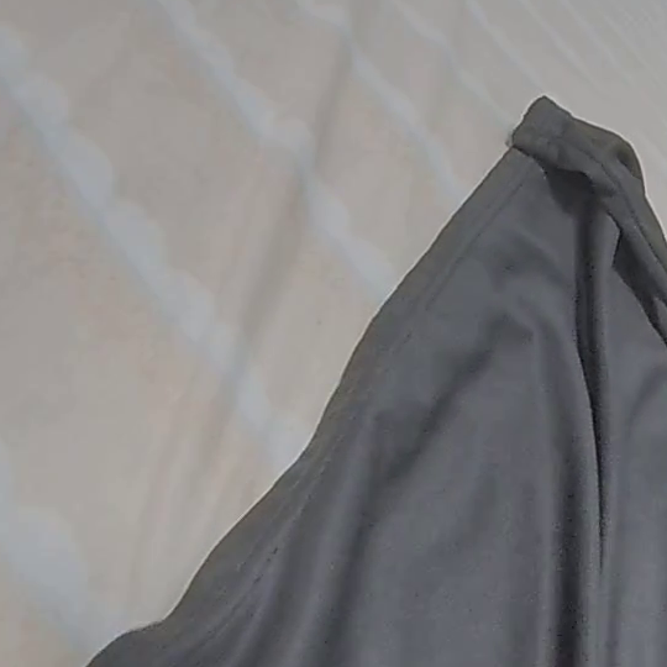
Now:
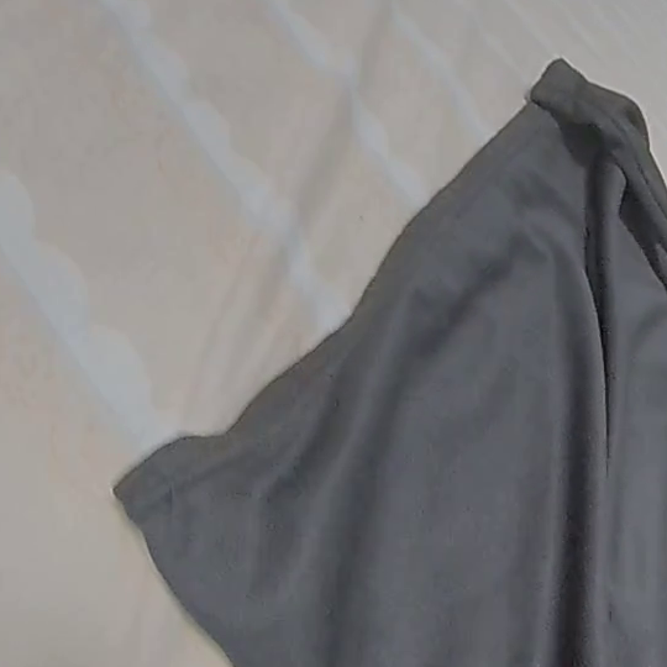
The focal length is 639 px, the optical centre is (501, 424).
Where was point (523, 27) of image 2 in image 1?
[503, 58]
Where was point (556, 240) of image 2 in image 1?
[542, 311]
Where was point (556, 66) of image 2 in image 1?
[540, 105]
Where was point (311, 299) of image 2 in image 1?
[264, 433]
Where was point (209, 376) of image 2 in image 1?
[151, 548]
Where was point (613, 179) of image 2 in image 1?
[605, 229]
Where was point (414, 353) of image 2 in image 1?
[381, 484]
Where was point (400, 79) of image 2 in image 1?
[363, 142]
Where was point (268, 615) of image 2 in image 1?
out of view
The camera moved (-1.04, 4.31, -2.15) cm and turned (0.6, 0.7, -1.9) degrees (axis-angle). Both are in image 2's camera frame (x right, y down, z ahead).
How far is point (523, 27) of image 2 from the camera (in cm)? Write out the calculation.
Match in image 1: (503, 58)
Lens distortion: too large to triangulate
Depth by eye: about 39.0 cm
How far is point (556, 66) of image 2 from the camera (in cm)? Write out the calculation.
Match in image 1: (540, 105)
Lens distortion: too large to triangulate
Depth by eye: about 34.9 cm
